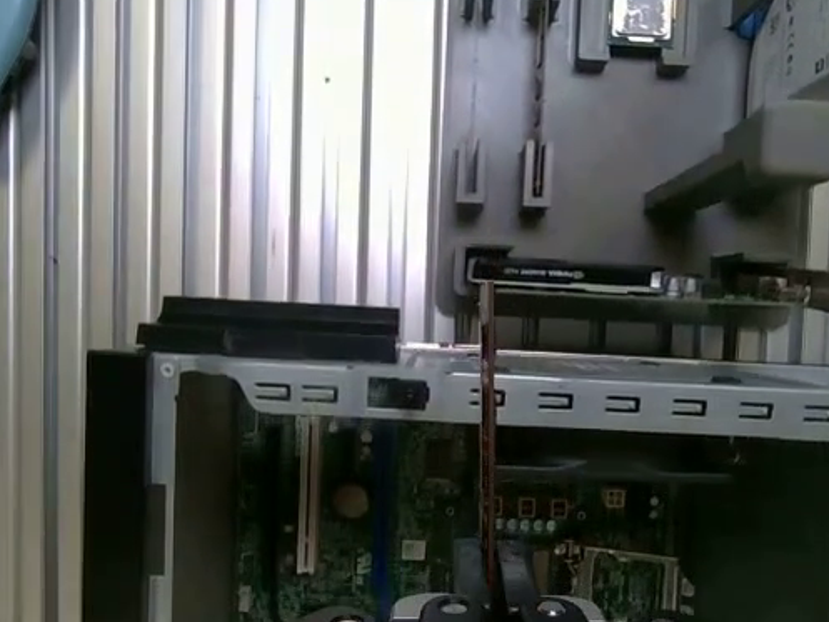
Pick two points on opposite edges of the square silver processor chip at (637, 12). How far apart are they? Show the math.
Actual size ≈ 3.5 cm
Edges: (611, 12), (674, 12)
Size in the image = 674 - 611 = 63 px
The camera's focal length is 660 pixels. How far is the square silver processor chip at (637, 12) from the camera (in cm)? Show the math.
Depth = focal length · actual size / size in the image = 660 · 3.5 / 63 = 36.7 cm
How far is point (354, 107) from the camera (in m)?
0.374
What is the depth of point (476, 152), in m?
0.362
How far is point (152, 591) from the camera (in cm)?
21.9
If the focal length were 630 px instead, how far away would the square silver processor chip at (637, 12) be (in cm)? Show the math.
Depth = focal length · actual size / size in the image = 630 · 3.5 / 63 = 35.0 cm
